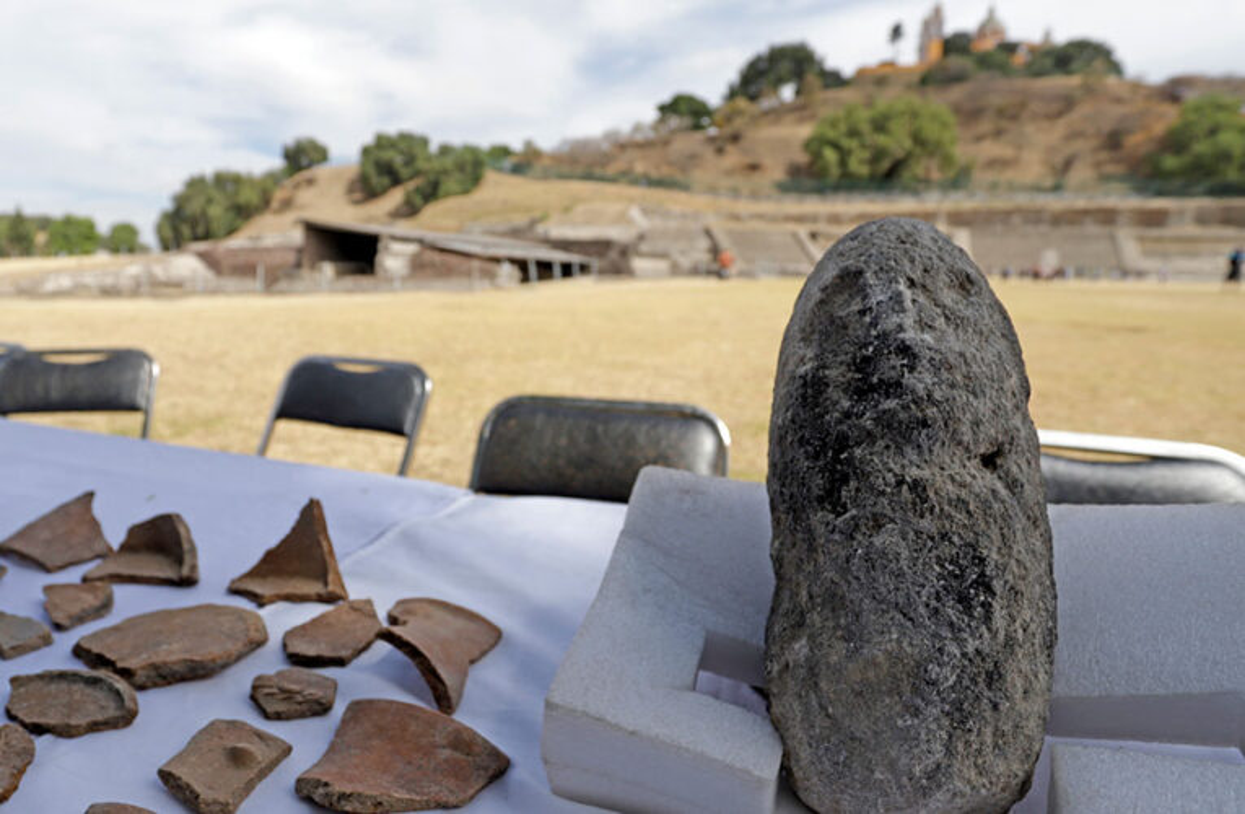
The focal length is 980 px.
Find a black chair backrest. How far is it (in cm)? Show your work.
Pixel: (591, 445)
Edge pixels: (477, 451), (728, 438)
Size in pixels = sqrt((728 - 477)^2 + (451 - 438)^2) = 251 px
Actual size: about 44.0 cm
Distance from the camera = focal length * actual size / size in pixels = 980 * 44.0 / 251 = 171.8 cm
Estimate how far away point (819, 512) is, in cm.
82.3
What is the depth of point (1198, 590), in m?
0.934
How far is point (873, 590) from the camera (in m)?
0.800
